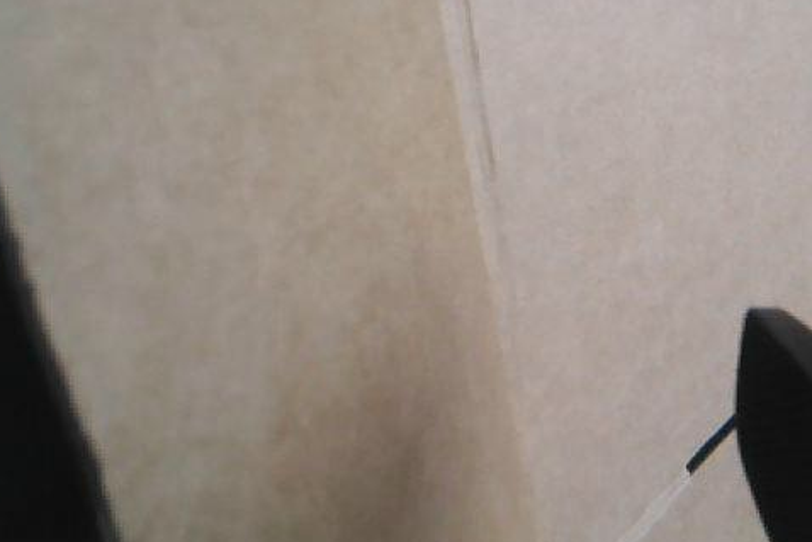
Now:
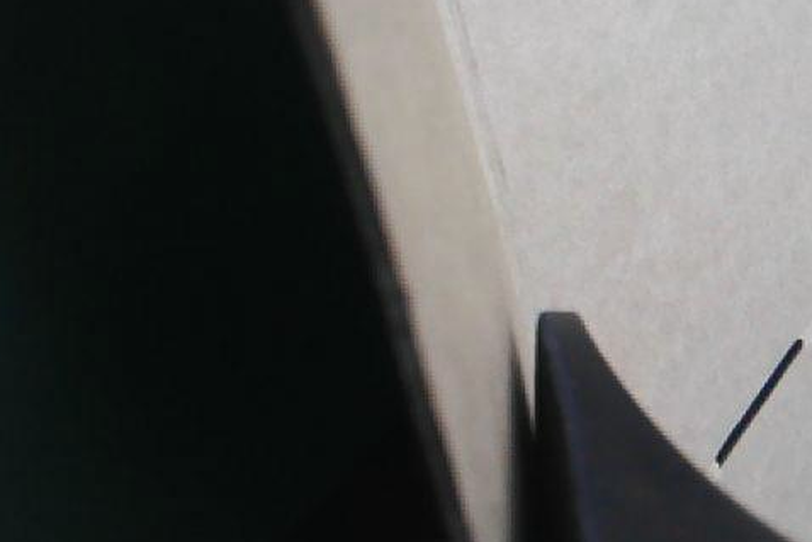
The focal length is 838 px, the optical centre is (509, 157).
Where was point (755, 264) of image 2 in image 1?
[756, 283]
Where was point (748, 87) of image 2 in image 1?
[772, 110]
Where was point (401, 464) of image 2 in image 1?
on the gripper
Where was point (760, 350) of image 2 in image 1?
hidden
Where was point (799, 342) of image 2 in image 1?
hidden
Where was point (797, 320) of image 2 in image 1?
hidden
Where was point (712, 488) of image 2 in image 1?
on the gripper
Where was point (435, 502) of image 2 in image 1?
on the gripper
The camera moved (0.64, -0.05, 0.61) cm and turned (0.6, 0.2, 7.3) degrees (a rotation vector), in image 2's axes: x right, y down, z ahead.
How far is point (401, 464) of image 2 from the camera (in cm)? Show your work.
Same point in image 1: it moves with the camera, so can't triangulate
Depth ≈ 8.0 cm
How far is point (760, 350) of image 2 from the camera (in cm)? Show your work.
Same point in image 1: hidden, so can't triangulate
Depth ≈ 26.9 cm
